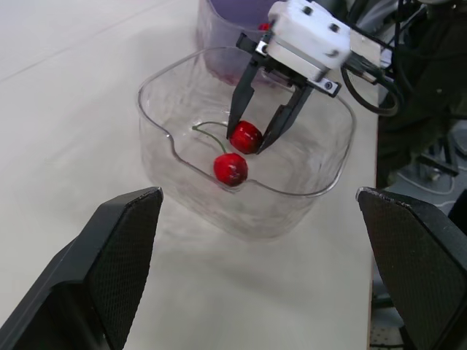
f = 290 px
Set the gripper width for the red cherry at pixel (230, 168): how wide is it? Tell me briefly. -> 1.2 inches wide.
distance from camera to the green stem at pixel (195, 127)? Tell me briefly. -> Depth: 12.1 inches.
